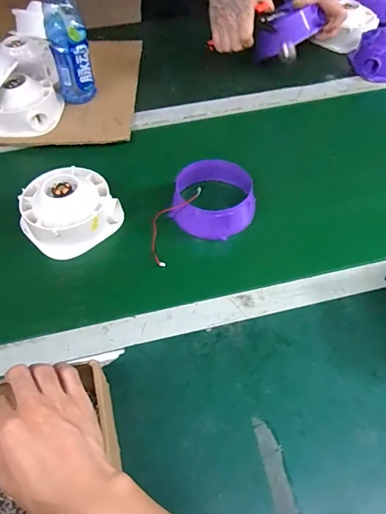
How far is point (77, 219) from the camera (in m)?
0.55
